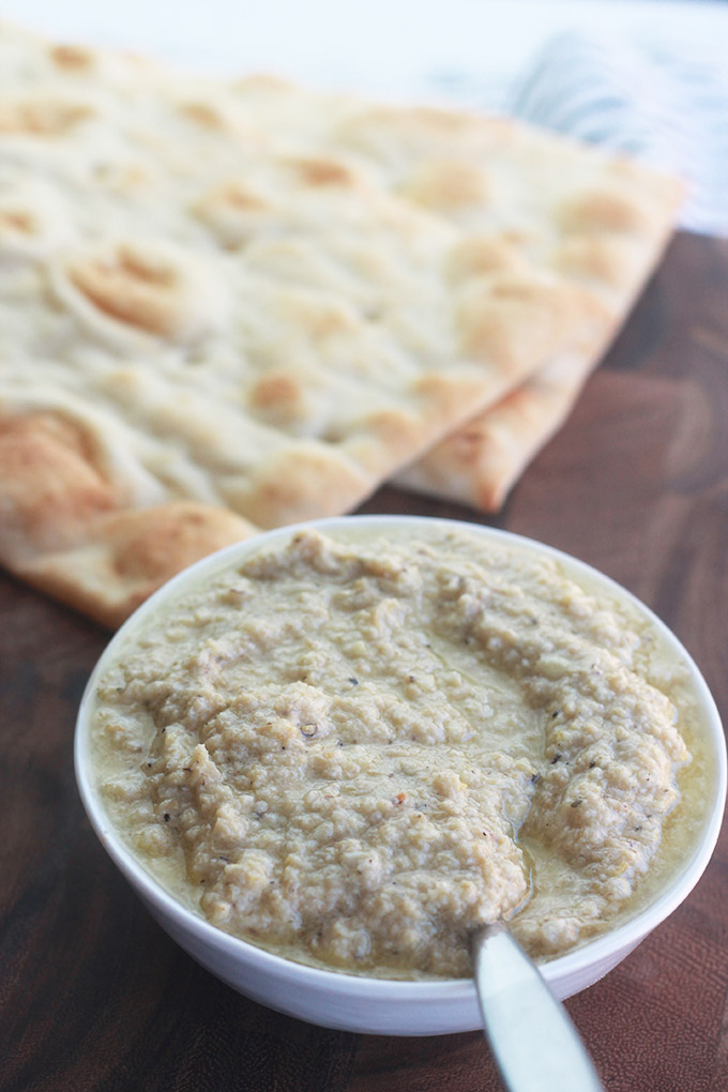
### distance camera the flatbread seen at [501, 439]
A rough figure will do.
about 17 in

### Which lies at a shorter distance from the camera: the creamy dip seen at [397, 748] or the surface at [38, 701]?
the creamy dip seen at [397, 748]

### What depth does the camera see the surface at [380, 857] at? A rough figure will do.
about 11 in

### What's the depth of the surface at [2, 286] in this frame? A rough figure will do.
about 18 in

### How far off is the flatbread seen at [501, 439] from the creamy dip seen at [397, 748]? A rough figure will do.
about 5 in

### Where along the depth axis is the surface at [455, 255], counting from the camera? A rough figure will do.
about 19 in

